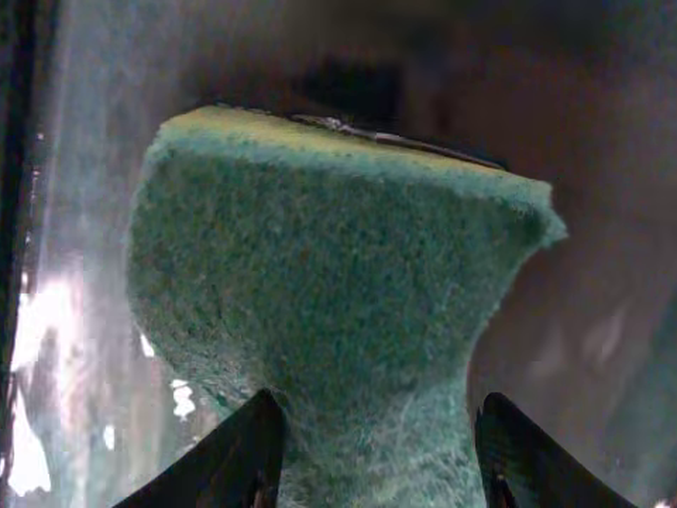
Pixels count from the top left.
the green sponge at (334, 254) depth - 0.08 m.
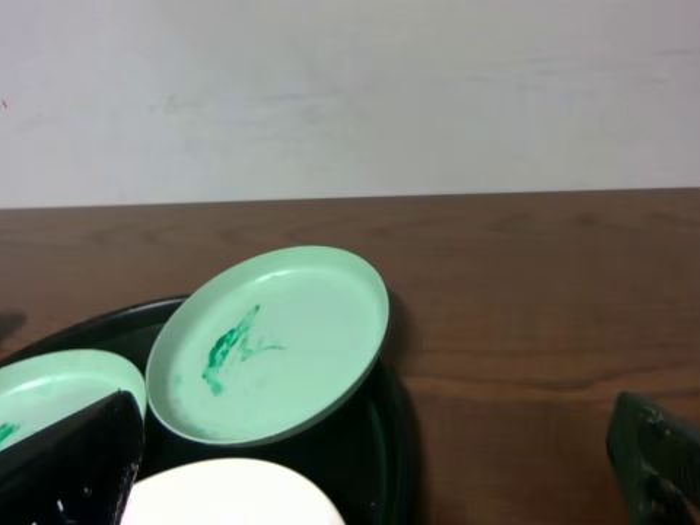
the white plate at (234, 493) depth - 0.26 m.
